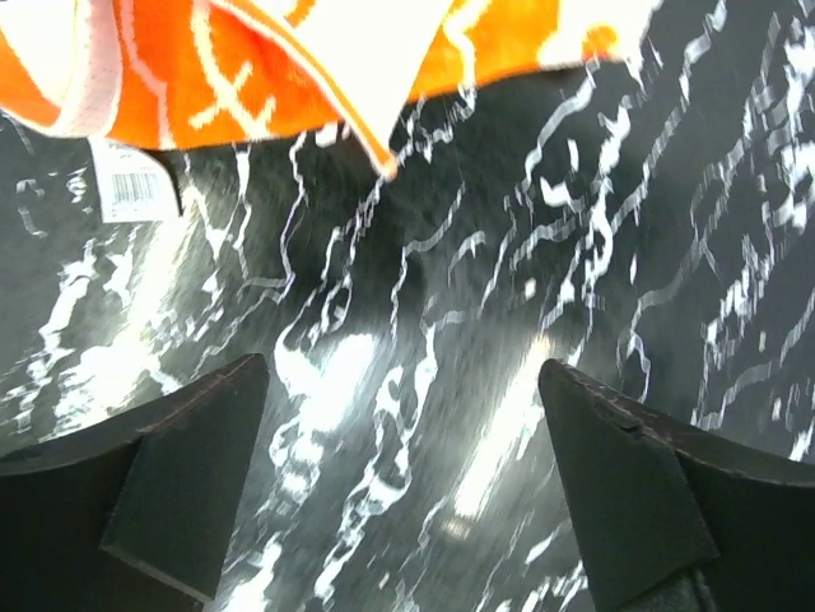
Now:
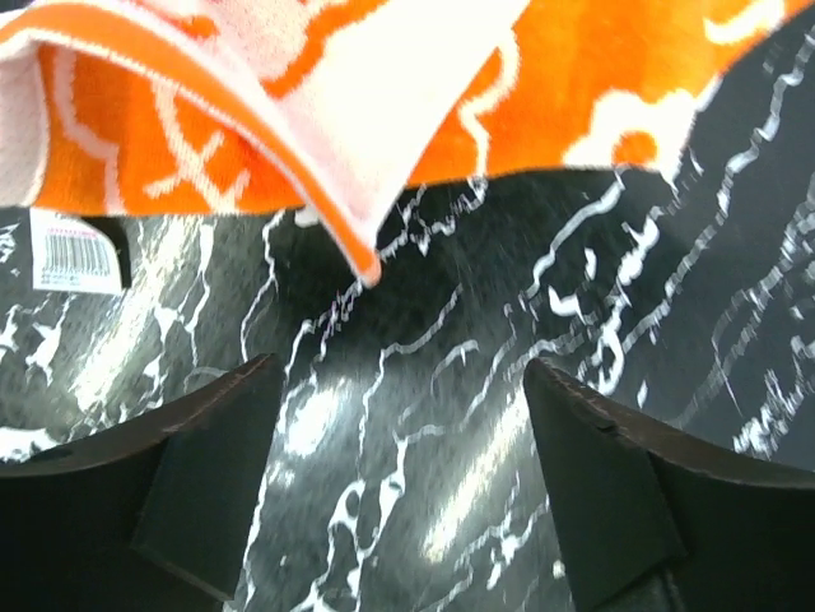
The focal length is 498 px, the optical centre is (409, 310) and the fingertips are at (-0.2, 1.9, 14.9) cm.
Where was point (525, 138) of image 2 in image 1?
[504, 44]
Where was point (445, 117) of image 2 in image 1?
[435, 34]
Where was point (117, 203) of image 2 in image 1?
[168, 137]
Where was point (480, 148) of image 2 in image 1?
[467, 58]
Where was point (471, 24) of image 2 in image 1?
out of view
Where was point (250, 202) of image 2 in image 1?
[277, 125]
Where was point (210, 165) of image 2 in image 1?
[242, 93]
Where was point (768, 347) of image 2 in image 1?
[741, 215]
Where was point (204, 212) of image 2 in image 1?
[240, 139]
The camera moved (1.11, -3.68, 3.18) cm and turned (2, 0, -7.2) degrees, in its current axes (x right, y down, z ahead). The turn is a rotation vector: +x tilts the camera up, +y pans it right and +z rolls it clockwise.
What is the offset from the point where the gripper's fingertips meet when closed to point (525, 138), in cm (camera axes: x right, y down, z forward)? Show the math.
In image 1: (504, 44)
Lens distortion: small
Without the rotation = (504, 44) rotated by (-2, 0, 7.2) degrees = (533, 80)
Shift in y = 80 - 138 = -58 px
Pixels from centre = 80 - 310 = -230 px
Depth = (focal length × move down - pixels from centre × move ahead) / shift = (498 × (-3.68) - (-230) × 3.18) / (-58) = (-1832.64 - (-731.4)) / (-58) = -1101.24 / (-58) = 19.0 cm
Right of the camera = (x - centre x) × depth / focal length = (525 - 409) × 19.0 / 498 = 4.4 cm
Down from the camera = (y - centre y) × depth / focal length = (138 - 310) × 19.0 / 498 = -6.6 cm
From the fingertips = (right, down, depth) - fingertips = (4.4, -6.6, 19.0) - (-0.2, 1.9, 14.9) = (4.6, -8.5, 4.1) cm
Would closing now pinch that exact spot? no
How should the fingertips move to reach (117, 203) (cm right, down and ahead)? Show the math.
In image 1: (168, 137)
Lens distortion: small
Without the rotation = (168, 137) rotated by (-2, 0, 7.2) degrees = (193, 128)
Shift in x = 193 - 117 = 76 px
Pixels from centre = 193 - 409 = -216 px
Depth = (focal length × move right - pixels from centre × move ahead) / shift = (498 × 1.11 - (-216) × 3.18) / 76 = (552.78 - (-686.88)) / 76 = 1239.66 / 76 = 16.3 cm
Right of the camera ≈ -9.7 cm
Down from the camera ≈ -3.6 cm
From the fingertips = (right, down, depth) - fingertips = (-9.7, -3.6, 16.3) - (-0.2, 1.9, 14.9) = (-9.5, -5.5, 1.4) cm
Would closing now pinch that exact spot? no
